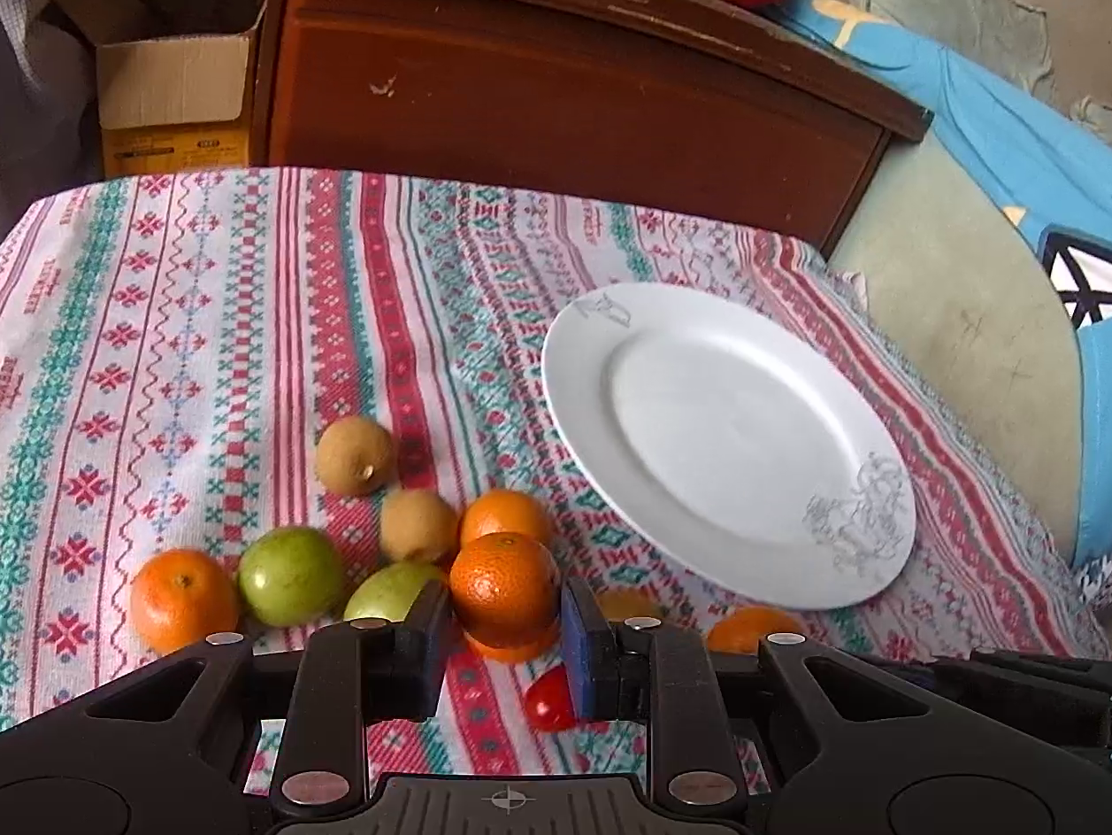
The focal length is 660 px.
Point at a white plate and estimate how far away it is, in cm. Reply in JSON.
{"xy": [723, 437], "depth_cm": 30.6}
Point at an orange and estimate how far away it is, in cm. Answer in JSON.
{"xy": [182, 593], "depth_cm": 16.5}
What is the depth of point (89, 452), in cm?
21.0
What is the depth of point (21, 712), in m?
0.142
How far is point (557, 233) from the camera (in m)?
0.402
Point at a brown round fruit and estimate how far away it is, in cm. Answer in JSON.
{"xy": [355, 458], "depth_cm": 22.3}
